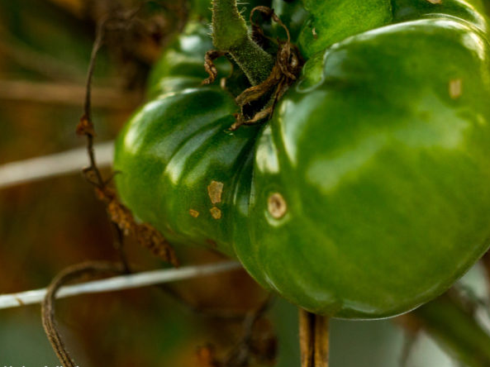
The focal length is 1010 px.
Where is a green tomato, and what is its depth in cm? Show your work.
Pixel: (338, 128)
Edge pixels: (196, 243), (480, 6)
Apparent span = √((480 − 196)² + (243 − 6)²) = 370 px
Physical span ≈ 7.4 cm
Depth = focal length × physical span / apparent span = 1010 × 7.4 / 370 = 20.2 cm
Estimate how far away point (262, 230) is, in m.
0.20
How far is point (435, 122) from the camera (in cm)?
19.4
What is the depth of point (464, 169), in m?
0.19
